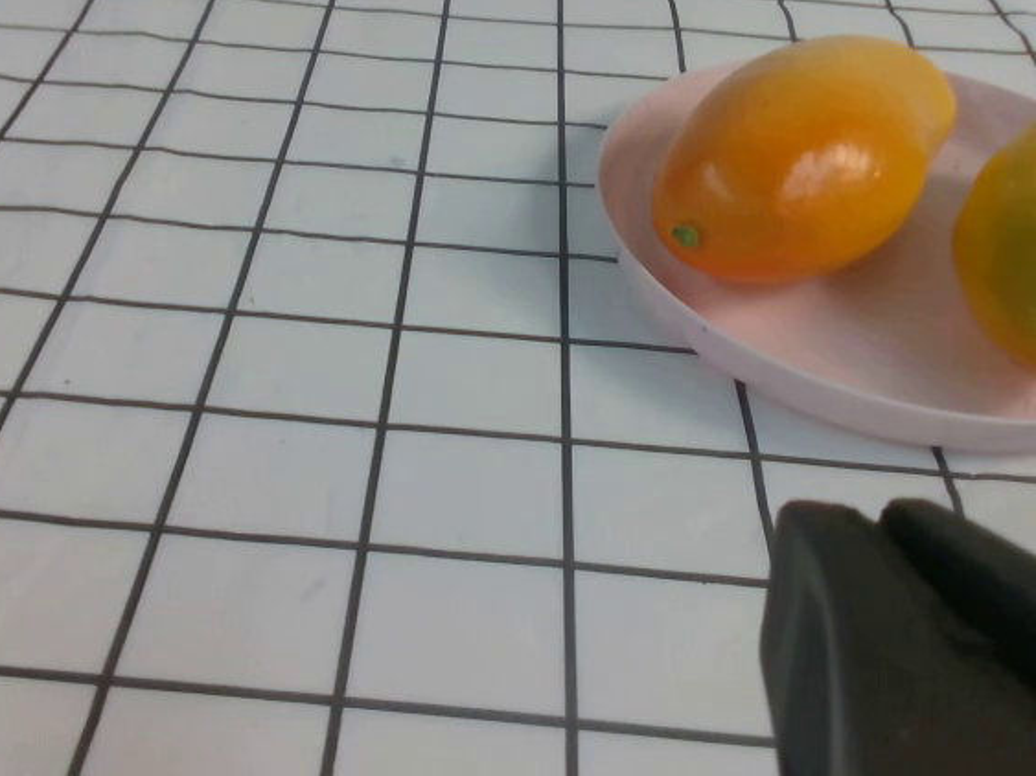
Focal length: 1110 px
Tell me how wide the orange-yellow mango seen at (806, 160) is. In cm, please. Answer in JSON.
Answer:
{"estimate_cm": 6.6}
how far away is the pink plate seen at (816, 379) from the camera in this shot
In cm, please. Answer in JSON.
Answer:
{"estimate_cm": 27.8}
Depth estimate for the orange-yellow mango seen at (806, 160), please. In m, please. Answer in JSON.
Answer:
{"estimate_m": 0.294}
